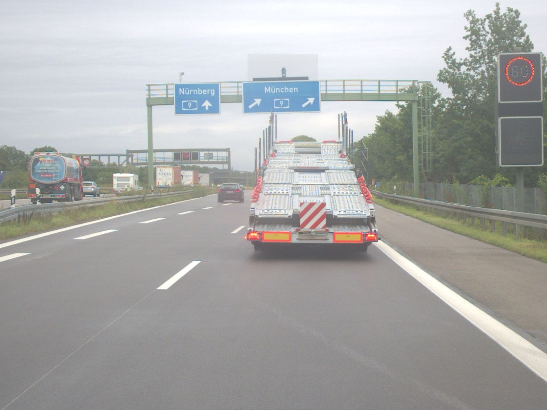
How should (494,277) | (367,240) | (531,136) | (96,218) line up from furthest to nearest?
(96,218)
(531,136)
(367,240)
(494,277)

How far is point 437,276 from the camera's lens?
63.0 ft

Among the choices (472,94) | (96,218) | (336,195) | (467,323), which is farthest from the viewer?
(472,94)

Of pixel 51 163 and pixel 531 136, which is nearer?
pixel 531 136

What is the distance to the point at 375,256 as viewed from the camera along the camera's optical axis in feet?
71.3

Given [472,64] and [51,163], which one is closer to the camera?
[472,64]

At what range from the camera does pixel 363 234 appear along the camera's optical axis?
21.8m

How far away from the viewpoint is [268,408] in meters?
7.99

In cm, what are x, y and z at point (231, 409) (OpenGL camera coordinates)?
(-28, -139, -799)

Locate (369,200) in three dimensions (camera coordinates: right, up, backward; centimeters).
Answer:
(197, 10, -2411)

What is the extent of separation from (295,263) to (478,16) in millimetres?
49618

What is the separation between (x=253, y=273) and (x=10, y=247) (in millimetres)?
8973

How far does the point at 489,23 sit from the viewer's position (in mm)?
68477

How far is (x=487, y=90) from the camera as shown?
66.0m

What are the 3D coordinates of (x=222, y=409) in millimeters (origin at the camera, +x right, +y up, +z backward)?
(-346, -1388, -8003)

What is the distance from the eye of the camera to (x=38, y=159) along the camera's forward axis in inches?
3005

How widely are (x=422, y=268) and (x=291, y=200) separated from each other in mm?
4064

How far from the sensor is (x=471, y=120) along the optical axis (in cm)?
6713

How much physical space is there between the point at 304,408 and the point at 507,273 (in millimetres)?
12569

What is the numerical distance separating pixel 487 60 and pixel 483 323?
57.0 metres

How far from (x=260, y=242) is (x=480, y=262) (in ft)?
14.5

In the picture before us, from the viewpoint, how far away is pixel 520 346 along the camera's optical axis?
11.0 m

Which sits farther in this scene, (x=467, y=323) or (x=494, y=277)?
(x=494, y=277)
